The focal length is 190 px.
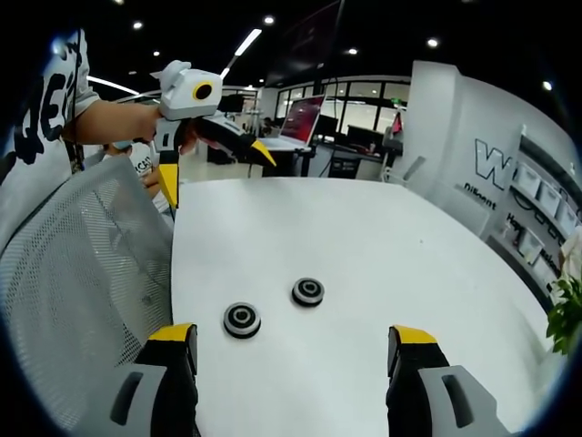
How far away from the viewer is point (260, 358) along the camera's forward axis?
0.17 m

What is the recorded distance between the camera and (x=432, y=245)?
0.46 meters

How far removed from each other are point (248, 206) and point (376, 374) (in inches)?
17.09

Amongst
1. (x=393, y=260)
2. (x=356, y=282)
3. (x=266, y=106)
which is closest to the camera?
(x=356, y=282)

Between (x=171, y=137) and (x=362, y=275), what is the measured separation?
35.6 centimetres

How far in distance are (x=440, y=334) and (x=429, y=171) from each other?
2.25 meters

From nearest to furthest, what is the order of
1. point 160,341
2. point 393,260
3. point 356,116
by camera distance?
1. point 160,341
2. point 393,260
3. point 356,116

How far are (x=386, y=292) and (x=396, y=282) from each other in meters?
0.04

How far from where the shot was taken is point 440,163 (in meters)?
1.63

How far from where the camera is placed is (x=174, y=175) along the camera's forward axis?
0.576ft

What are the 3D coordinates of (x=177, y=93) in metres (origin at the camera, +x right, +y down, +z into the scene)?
(-0.132, -0.162, 0.147)

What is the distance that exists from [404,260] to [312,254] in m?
0.21

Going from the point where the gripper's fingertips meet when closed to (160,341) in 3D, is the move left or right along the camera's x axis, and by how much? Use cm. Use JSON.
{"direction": "left", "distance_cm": 7.5}

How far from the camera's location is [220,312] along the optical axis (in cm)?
21.4

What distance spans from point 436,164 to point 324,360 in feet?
7.93

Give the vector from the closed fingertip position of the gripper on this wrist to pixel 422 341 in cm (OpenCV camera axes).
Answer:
(6.7, -0.3, -5.0)

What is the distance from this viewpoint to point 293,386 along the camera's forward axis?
152 millimetres

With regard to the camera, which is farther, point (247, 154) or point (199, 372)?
point (247, 154)

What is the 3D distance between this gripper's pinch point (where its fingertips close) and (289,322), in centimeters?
10.7

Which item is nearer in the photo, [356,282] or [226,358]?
[226,358]

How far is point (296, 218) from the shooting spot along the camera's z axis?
449 millimetres

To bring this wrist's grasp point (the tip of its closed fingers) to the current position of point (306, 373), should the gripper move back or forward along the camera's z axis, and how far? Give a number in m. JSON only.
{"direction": "forward", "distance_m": 0.041}

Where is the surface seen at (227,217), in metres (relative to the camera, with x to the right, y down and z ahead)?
(-0.143, -0.037, 0.407)

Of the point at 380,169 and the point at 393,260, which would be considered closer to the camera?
the point at 393,260

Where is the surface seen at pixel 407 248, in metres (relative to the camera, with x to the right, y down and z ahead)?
(0.288, 0.038, 0.417)

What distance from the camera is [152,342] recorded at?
0.07 meters

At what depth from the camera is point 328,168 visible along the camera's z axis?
203.2 cm
